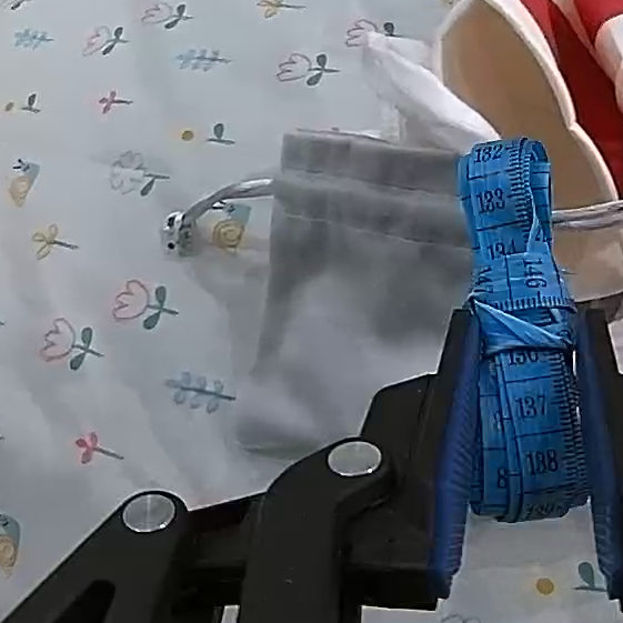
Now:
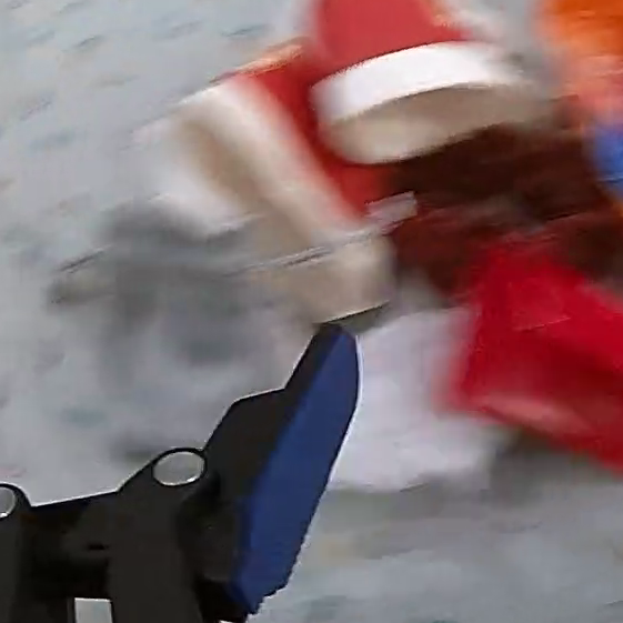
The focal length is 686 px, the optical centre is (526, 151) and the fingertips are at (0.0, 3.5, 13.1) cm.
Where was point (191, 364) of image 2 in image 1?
[378, 337]
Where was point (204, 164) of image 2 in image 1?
[476, 88]
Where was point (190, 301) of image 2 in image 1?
[388, 260]
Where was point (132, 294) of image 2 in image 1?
[291, 247]
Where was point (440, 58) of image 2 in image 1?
out of view
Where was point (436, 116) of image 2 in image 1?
out of view
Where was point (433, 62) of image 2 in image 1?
out of view
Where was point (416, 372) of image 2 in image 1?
out of view
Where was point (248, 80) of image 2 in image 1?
[519, 2]
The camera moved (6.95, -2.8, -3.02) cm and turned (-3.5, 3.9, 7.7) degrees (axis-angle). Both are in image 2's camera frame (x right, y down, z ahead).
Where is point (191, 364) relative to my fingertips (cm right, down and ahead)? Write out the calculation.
Same point in image 1: (378, 337)
Lens distortion: too large to triangulate
Estimated depth ≈ 20.2 cm
Right of the camera ≈ -11.2 cm
Down from the camera ≈ 7.1 cm
From the fingertips = (right, down, depth) − fingertips = (-11.2, 7.1, 20.2) − (0.0, 3.5, 13.1) = (-11.2, 3.6, 7.1) cm
Between the fingers? no
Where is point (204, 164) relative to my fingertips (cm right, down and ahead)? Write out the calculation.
Same point in image 1: (476, 88)
Lens distortion: too large to triangulate
Estimated depth ≈ 18.9 cm
Right of the camera ≈ -9.6 cm
Down from the camera ≈ 0.4 cm
From the fingertips = (right, down, depth) − fingertips = (-9.6, 0.4, 18.9) − (0.0, 3.5, 13.1) = (-9.6, -3.1, 5.8) cm
Between the fingers? no
